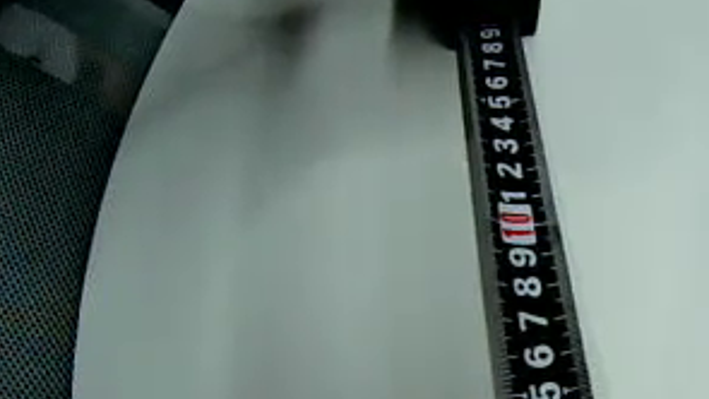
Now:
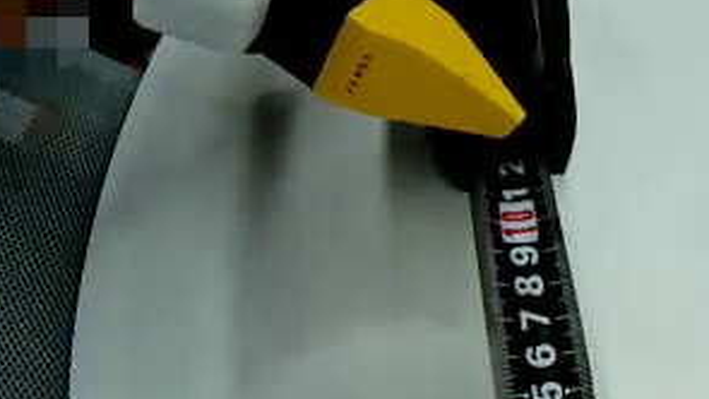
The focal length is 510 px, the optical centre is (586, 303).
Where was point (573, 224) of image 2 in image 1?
[544, 70]
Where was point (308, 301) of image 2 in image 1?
[324, 135]
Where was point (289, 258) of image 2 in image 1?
[310, 108]
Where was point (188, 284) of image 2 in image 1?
[218, 141]
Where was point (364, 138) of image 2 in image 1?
[378, 26]
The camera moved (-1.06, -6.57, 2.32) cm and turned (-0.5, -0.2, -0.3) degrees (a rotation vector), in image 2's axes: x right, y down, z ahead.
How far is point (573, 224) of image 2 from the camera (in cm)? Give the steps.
In image 1: (544, 70)
Lens distortion: too large to triangulate
Depth by eye ~ 15.3 cm
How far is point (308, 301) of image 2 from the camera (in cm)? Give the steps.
In image 1: (324, 135)
Lens distortion: too large to triangulate
Depth by eye ~ 14.5 cm
